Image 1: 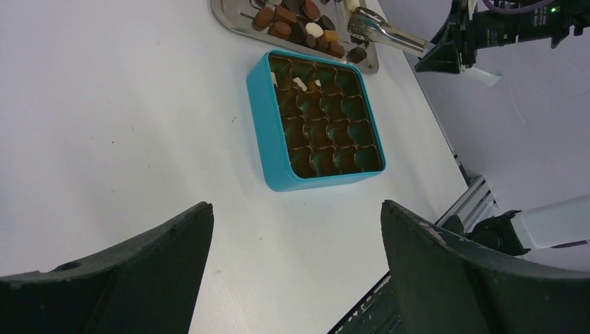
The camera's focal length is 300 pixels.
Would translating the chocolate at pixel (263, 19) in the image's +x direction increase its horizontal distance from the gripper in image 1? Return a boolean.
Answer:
False
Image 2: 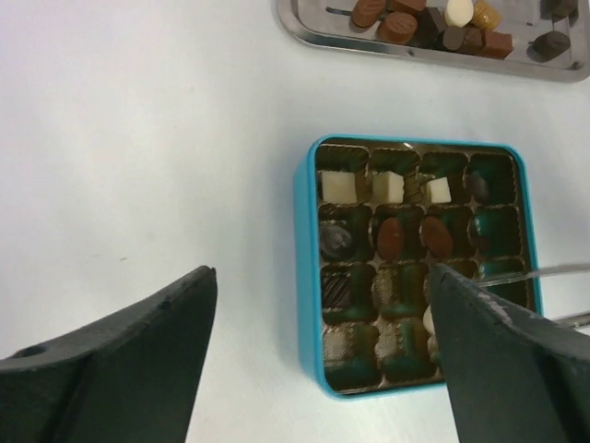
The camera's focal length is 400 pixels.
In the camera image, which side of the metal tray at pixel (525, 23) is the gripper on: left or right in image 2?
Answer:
Left.
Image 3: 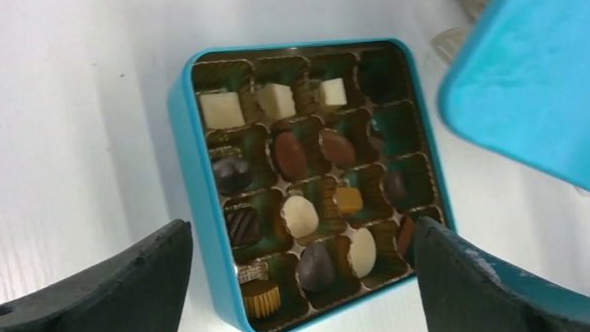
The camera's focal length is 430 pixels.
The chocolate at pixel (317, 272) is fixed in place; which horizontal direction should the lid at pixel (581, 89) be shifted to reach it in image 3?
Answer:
Left.
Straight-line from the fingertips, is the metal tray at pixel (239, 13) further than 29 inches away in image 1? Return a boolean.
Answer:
False
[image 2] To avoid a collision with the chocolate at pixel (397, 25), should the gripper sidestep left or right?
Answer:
Left.
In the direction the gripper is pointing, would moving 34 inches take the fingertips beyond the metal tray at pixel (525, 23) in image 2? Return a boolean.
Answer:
True
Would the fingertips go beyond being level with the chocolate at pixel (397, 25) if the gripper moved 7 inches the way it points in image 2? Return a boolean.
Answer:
False
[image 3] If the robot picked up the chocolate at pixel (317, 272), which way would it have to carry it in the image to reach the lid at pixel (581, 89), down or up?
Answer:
Up.
